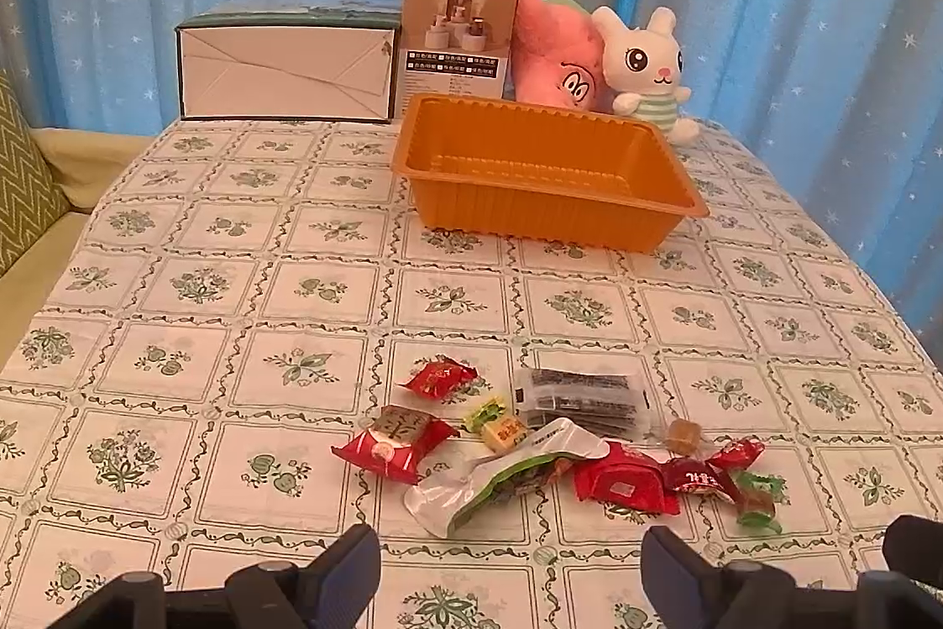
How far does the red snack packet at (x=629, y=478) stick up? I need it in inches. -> It stands 1.0 in high.
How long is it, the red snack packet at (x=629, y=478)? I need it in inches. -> Maybe 2.1 in.
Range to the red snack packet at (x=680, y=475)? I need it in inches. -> I'd say 14.4 in.
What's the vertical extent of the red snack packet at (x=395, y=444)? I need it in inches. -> It's 1.2 in tall.
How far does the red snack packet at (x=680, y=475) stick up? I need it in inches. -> It's 0.8 in tall.
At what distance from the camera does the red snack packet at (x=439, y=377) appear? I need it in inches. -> The depth is 15.6 in.
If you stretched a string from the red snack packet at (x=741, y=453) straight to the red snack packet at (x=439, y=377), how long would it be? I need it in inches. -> 7.9 in
